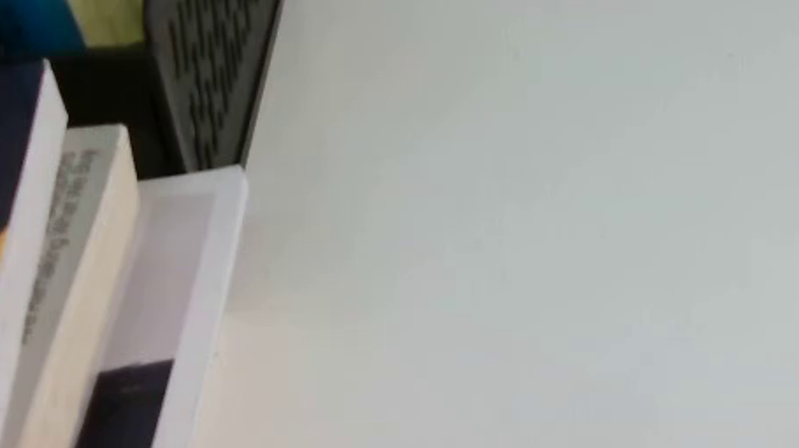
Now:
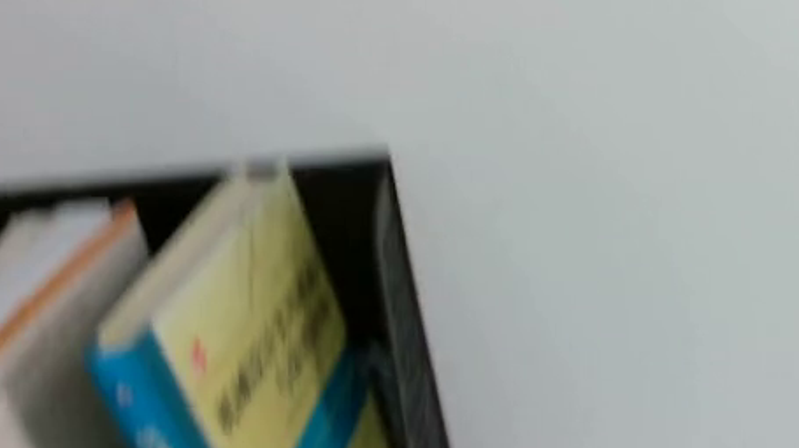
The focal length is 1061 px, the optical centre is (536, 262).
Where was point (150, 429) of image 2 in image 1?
out of view
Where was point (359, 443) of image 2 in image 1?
out of view
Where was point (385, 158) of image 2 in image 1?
out of view
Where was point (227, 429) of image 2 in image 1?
out of view
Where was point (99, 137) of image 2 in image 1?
out of view
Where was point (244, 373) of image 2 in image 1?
out of view
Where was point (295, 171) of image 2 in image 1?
out of view
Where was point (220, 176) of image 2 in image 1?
out of view
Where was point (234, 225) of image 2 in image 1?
out of view
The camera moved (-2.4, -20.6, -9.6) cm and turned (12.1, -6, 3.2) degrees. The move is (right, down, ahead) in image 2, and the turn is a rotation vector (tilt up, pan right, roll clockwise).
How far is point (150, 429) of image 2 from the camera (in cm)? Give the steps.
In image 1: out of view, so can't triangulate
Depth by eye ~ 39.8 cm
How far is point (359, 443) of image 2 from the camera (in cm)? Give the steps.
In image 1: out of view, so can't triangulate
Depth by eye ~ 58.9 cm
